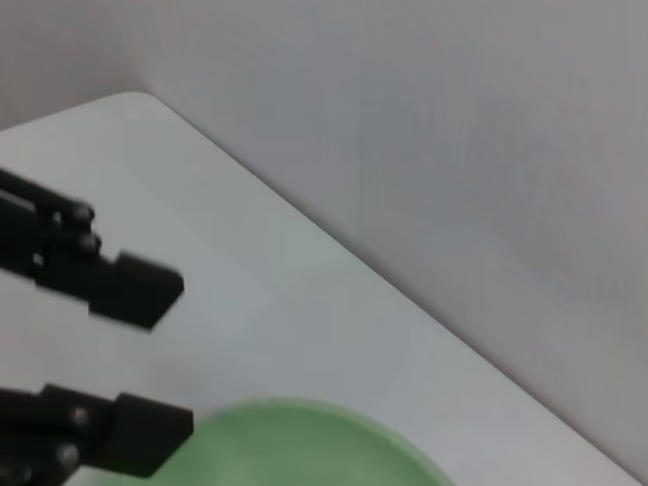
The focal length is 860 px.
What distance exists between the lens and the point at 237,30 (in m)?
0.579

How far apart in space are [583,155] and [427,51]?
4.00 inches

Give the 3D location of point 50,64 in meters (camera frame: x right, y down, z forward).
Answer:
(-0.278, -0.182, 0.872)

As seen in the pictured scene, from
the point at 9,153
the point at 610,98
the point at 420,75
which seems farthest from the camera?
the point at 9,153

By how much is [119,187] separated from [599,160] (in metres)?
0.373

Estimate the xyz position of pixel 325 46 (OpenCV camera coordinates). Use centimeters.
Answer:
(0.1, -11.7, 50.9)

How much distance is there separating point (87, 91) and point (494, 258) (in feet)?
1.682

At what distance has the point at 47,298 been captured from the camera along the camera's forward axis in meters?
0.545

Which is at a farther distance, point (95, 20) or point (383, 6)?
point (95, 20)

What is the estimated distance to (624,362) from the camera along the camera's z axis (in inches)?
16.66

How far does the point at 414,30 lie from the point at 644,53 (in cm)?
13.2

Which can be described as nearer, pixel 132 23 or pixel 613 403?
pixel 613 403

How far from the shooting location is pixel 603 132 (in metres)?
0.376

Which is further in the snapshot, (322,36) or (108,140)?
(108,140)

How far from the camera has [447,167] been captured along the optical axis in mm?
467

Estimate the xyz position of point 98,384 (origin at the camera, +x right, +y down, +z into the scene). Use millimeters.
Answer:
(-128, 81, 490)

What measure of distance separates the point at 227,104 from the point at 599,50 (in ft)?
1.091

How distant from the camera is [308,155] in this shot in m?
0.576

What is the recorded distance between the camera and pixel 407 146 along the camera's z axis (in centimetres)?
48.8

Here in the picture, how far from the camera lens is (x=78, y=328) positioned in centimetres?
52.4

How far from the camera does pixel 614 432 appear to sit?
1.475ft

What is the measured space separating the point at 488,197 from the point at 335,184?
140 mm

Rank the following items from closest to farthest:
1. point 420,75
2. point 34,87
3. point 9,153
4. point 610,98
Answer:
point 610,98 → point 420,75 → point 9,153 → point 34,87
